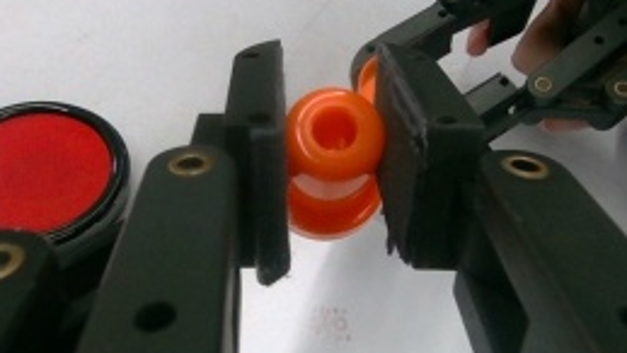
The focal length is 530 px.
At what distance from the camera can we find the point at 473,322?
3.17 inches

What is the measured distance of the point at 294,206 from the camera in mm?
104

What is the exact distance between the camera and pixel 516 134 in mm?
287

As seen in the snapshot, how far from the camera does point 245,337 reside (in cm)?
18.9

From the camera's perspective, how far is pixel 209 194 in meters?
0.07

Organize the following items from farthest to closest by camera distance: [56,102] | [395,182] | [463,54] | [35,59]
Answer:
[463,54], [35,59], [56,102], [395,182]

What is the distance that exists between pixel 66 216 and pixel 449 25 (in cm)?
15.1

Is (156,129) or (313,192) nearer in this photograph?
(313,192)

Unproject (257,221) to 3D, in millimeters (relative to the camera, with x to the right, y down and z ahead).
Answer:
(-9, 7, 84)

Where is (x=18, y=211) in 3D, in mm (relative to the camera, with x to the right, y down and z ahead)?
(-104, 12, 182)

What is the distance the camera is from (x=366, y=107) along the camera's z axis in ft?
0.33

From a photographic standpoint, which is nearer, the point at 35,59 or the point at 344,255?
the point at 344,255

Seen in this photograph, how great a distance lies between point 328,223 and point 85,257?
4.8 cm

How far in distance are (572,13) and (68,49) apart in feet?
0.75

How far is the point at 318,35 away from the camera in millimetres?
296

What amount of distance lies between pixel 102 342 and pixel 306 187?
5.9 centimetres

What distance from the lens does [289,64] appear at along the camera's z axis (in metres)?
0.28

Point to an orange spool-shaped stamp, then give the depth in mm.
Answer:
(335, 158), 98 mm
